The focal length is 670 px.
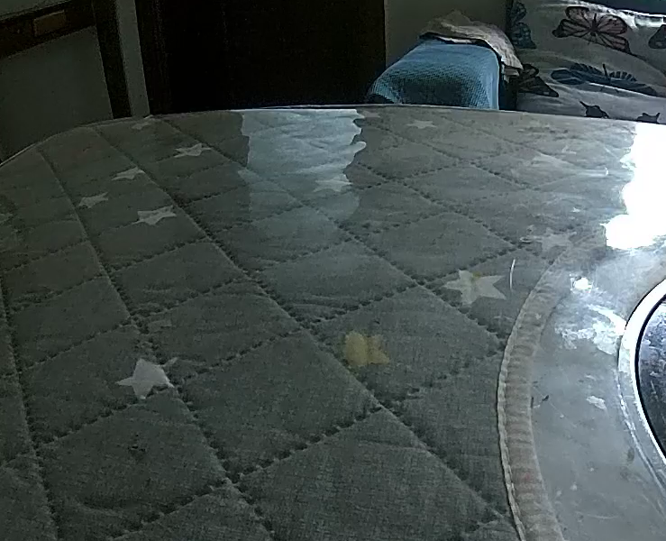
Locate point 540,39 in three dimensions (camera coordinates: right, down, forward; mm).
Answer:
(514, -620, 1620)

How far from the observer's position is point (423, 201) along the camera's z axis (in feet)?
1.162

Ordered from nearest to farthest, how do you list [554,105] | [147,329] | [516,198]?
[147,329]
[516,198]
[554,105]

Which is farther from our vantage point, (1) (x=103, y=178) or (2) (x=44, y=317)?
(1) (x=103, y=178)

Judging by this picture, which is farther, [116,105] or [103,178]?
[116,105]

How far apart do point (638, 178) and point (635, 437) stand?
23.8 cm

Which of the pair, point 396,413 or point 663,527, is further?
point 396,413

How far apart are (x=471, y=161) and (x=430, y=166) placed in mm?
27

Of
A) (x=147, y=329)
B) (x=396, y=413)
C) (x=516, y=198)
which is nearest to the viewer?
(x=396, y=413)

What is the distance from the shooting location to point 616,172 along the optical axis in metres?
0.387

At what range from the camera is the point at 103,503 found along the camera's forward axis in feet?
0.586

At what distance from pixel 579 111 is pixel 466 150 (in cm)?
118.1

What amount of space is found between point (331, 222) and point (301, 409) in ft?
0.485

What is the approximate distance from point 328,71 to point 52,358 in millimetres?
2142

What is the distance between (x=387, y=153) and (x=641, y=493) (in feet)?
0.998

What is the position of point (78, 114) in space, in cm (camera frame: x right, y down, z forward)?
(-97.0, -61.8, 239.1)

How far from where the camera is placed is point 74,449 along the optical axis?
201 millimetres

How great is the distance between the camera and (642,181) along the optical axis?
0.372 m

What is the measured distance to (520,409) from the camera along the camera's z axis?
20.0 centimetres

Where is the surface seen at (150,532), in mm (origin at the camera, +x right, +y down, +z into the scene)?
(-51, 69, 167)

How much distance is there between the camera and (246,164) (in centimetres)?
43.9

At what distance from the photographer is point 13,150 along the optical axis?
8.333 ft

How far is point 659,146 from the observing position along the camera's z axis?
0.433 m
